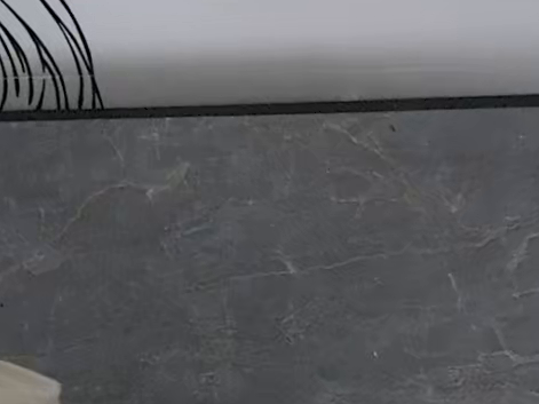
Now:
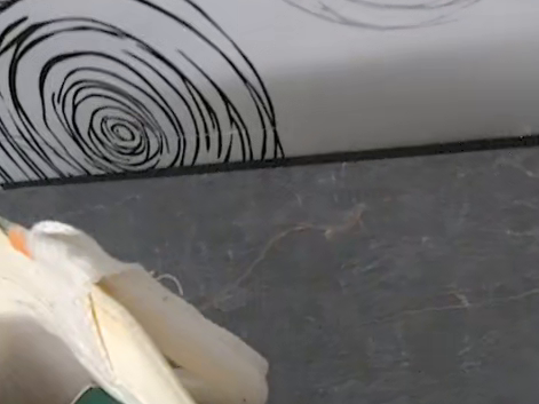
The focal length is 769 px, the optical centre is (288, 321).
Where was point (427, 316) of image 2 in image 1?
[252, 282]
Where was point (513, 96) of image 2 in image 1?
[339, 59]
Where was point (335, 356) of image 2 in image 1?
[156, 323]
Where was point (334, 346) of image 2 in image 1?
[155, 312]
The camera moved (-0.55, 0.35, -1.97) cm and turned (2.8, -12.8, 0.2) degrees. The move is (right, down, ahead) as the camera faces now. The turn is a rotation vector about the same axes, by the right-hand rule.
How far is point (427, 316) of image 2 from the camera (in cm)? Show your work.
In image 1: (252, 282)
Lens distortion: small
With the camera's turn undone = (252, 282) rotated by (-2.8, 12.8, -0.2) degrees = (425, 319)
Shift in y = 319 − 316 = 3 px, too small to triangulate
Depth ≈ 49.7 cm
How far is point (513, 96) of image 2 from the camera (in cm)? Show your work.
In image 1: (339, 59)
Lens distortion: small, but non-square pixels can throw off triangulation
Depth ≈ 53.5 cm
